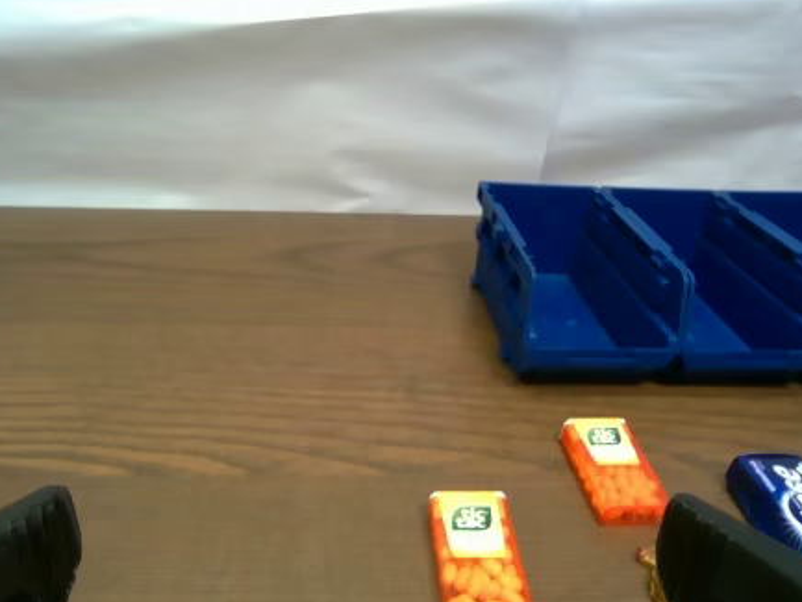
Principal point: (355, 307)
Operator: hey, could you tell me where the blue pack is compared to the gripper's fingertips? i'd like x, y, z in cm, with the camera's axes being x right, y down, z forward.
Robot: (20.8, 6.0, 18.8)
